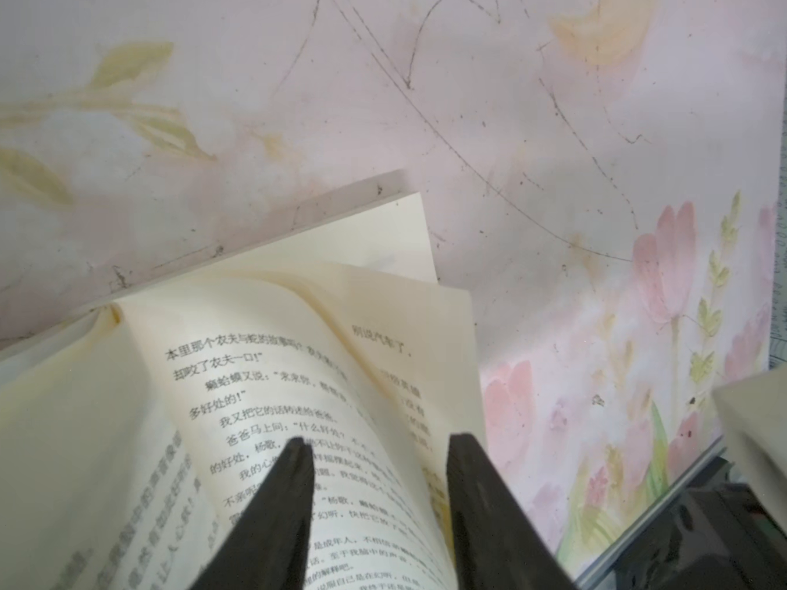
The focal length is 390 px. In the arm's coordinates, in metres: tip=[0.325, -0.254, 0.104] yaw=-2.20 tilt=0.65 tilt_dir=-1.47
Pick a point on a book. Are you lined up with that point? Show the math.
Book: at (200, 389)
Spot straight below the gripper: (284, 352)
Offset right in the image ~ -0.035 m
Offset up in the image ~ -0.004 m
Image right, in the arm's axes = (cos(yaw), sin(yaw)) = (cos(-2.20), sin(-2.20)) = (-0.589, -0.808)
Image up, in the arm's axes = (-sin(yaw), cos(yaw)) = (0.808, -0.589)
Move = offset right * image right + offset up * image up = -0.035 * (-0.589, -0.808) + (-0.004) * (0.808, -0.589) = (0.017, 0.031) m
Target = tip + move = (0.325, -0.254) + (0.017, 0.031) = (0.342, -0.223) m
Length of the move = sqrt(0.017**2 + 0.031**2) = 0.035 m
Lined up (within 0.02 m)? 0.035 >= 0.02, so no
